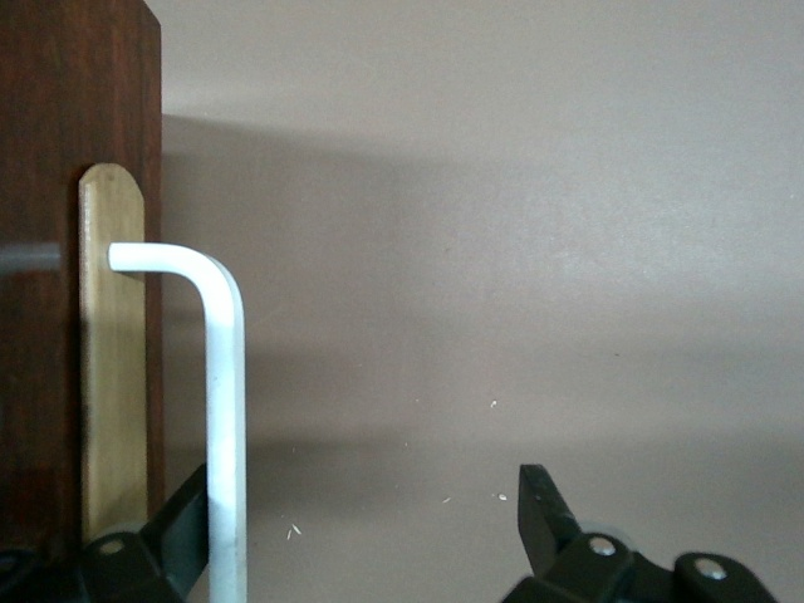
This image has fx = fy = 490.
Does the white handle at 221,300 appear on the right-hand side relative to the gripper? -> no
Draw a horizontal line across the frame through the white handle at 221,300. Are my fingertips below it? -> yes
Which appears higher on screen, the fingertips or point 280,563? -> the fingertips
